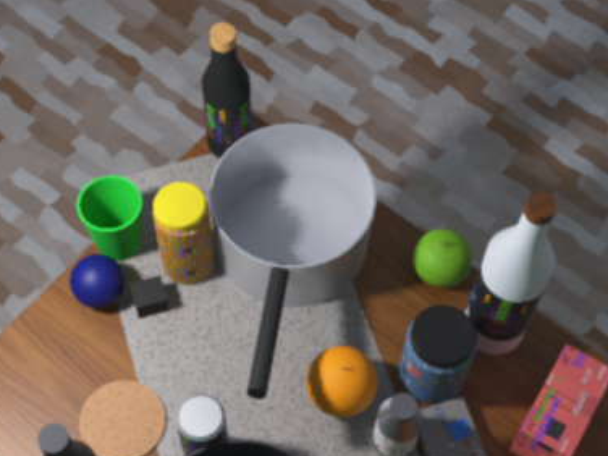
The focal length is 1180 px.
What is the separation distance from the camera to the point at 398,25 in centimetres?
249.4

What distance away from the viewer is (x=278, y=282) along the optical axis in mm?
1345

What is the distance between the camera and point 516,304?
51.60 inches

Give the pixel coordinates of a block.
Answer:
[149,296]

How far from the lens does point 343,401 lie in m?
1.34

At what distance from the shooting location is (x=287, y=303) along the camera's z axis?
4.756 feet

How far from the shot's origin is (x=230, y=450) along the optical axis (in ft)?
4.19

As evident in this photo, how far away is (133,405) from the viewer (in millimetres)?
1391

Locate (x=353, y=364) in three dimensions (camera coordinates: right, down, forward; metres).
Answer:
(0.057, 0.157, 1.344)

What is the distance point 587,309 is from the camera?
2.18 m

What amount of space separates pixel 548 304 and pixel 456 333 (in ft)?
3.00

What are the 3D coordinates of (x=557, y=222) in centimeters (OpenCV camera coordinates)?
(49.0, -1.1, 226.9)

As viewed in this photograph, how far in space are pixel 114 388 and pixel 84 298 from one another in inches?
4.48
